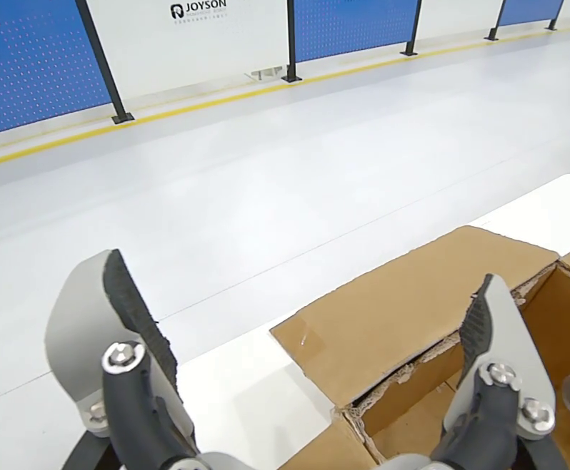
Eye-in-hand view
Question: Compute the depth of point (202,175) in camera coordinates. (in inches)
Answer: I'd estimate 78.4 in.

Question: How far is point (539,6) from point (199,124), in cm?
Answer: It comes to 452.4 cm.

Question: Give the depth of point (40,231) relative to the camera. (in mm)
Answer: Point (40,231) sits about 1697 mm away.

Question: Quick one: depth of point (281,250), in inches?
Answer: It's 60.6 in away.

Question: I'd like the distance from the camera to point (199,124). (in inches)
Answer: 97.0 in, roughly.

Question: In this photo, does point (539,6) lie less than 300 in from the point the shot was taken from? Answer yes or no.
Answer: yes

